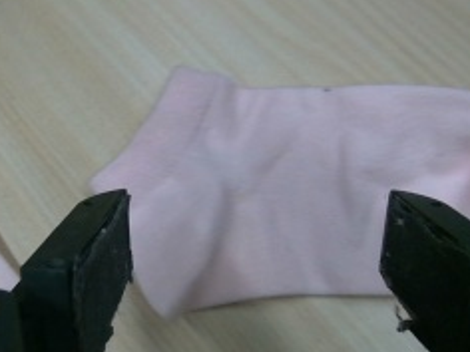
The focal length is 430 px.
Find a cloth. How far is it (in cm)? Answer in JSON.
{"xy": [259, 170], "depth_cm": 16.8}
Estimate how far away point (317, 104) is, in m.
0.180
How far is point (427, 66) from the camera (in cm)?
19.0
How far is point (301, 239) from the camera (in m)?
0.160
